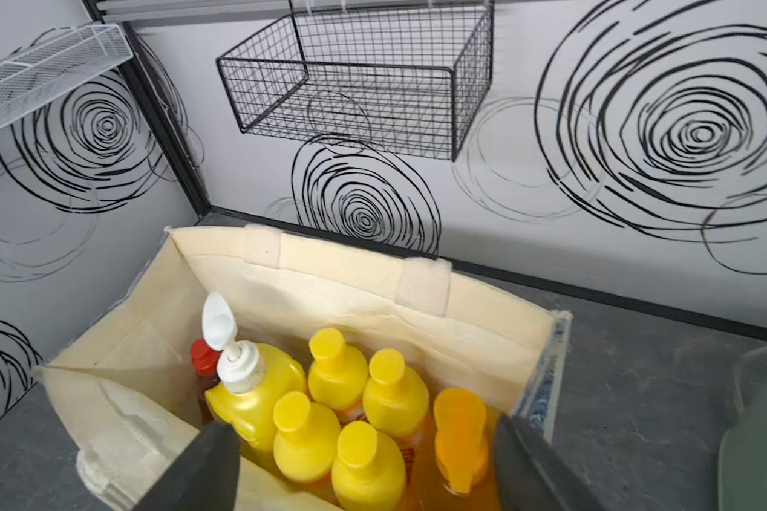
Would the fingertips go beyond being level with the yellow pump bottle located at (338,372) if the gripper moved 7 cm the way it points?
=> Nope.
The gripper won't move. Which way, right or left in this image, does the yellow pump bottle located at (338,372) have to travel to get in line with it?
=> right
